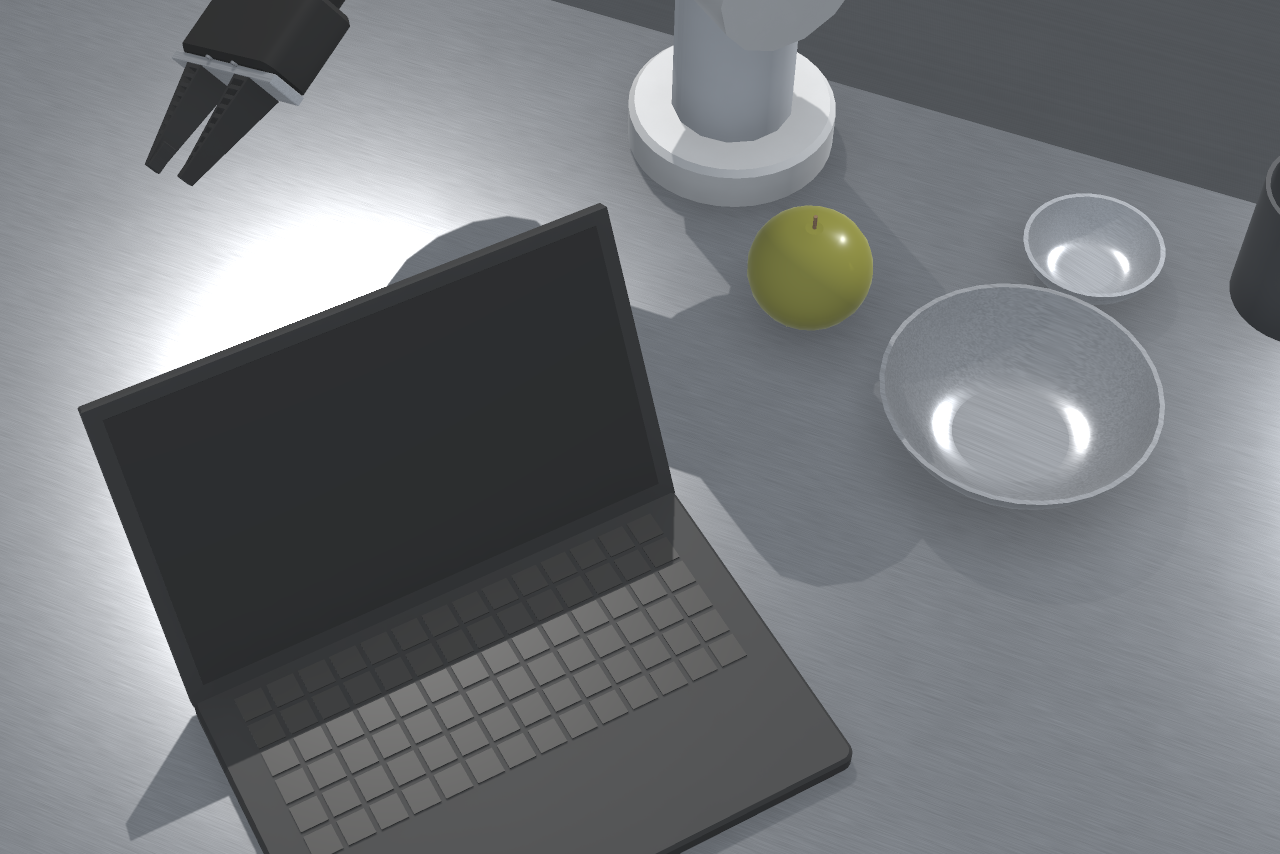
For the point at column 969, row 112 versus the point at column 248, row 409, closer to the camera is the point at column 248, row 409.
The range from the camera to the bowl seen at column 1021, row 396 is 1.31 m.
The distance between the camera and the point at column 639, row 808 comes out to 1.12 m.
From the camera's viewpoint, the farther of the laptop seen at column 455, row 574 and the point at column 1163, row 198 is the point at column 1163, row 198.
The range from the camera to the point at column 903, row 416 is 1.27 m.
